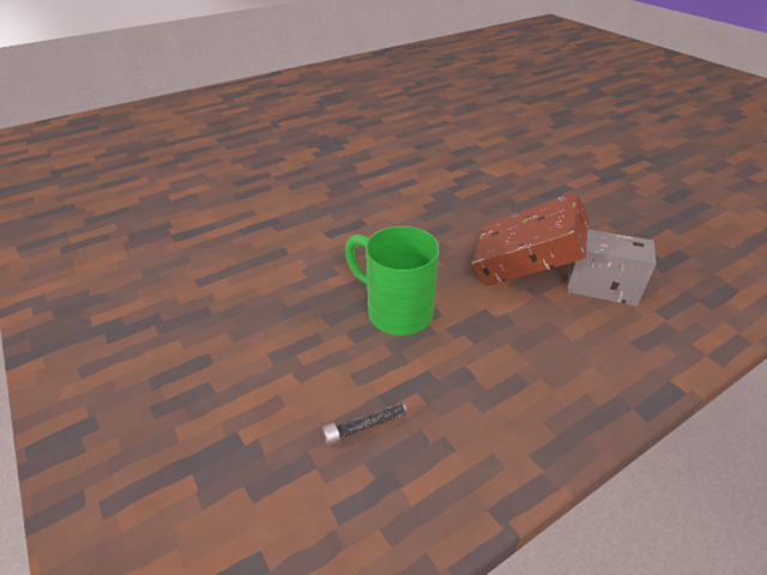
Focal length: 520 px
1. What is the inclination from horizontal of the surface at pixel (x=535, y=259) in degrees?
90
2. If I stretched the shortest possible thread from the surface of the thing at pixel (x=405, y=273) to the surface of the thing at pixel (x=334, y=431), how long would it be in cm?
9.1
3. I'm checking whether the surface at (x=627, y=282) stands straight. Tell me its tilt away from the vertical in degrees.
0
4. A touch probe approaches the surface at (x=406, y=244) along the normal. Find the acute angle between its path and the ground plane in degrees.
0
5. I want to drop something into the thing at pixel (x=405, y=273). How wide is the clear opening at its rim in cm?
6.8
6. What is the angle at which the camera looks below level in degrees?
42
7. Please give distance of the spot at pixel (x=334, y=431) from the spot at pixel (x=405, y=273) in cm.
15.3
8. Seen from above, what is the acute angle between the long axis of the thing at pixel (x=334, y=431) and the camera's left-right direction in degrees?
23
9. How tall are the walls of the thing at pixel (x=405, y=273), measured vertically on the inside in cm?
8.4
